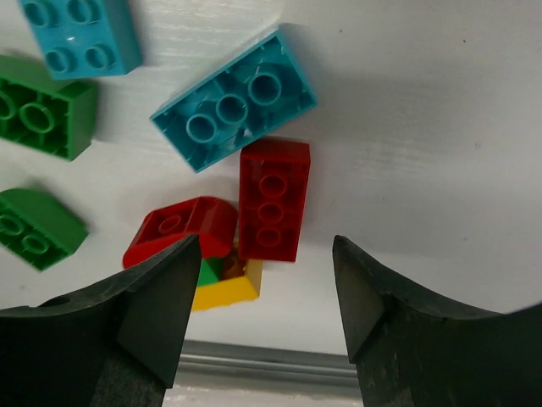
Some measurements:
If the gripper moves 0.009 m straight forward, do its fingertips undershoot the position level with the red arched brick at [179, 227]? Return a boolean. True
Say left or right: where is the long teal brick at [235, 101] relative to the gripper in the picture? Left.
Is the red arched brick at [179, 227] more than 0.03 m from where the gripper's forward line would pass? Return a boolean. True
